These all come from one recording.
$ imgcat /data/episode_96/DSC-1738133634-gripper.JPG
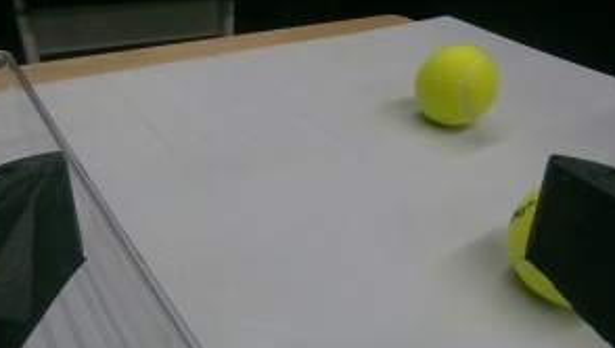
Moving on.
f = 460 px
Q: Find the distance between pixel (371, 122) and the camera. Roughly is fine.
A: 40 centimetres.
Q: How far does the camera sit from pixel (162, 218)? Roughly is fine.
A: 26 centimetres.
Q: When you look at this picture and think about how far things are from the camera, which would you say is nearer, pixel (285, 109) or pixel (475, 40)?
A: Pixel (285, 109).
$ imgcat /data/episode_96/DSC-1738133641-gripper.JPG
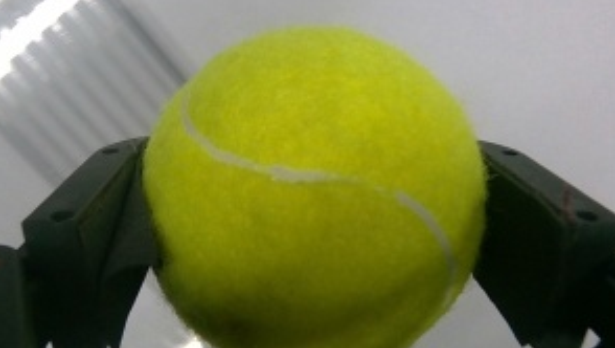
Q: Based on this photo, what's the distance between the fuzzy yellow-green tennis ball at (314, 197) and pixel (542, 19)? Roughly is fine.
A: 22 centimetres.
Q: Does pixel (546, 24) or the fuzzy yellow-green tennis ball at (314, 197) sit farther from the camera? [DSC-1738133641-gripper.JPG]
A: Pixel (546, 24).
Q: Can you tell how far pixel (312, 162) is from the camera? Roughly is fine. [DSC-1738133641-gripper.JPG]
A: 6 centimetres.
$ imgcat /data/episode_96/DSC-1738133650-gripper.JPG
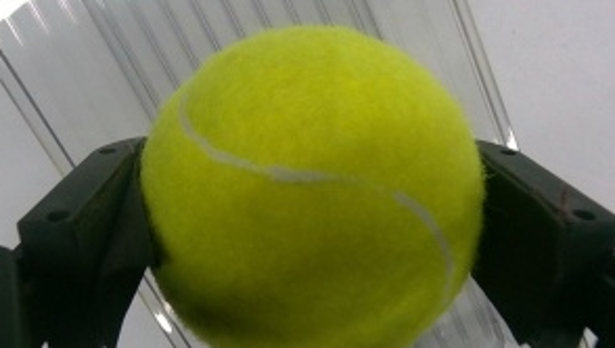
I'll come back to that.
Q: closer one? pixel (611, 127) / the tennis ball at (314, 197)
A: The tennis ball at (314, 197).
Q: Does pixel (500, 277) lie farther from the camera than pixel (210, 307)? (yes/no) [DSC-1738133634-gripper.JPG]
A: Yes.
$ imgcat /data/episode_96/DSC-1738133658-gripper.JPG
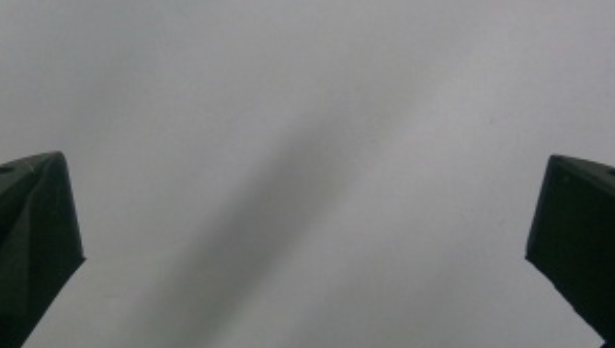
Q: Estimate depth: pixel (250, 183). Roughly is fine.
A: 16 centimetres.
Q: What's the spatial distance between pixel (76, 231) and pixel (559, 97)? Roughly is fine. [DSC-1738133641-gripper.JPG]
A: 25 centimetres.
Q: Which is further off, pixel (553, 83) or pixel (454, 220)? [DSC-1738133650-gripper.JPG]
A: Pixel (553, 83).
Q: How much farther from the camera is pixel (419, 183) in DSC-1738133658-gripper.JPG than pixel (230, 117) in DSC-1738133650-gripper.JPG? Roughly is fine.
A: 10 centimetres.
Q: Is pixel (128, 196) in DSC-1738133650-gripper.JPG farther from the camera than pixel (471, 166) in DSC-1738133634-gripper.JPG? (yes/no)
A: No.
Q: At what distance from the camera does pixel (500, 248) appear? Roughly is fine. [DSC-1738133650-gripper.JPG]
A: 9 centimetres.
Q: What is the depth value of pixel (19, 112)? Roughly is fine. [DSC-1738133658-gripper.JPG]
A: 15 centimetres.
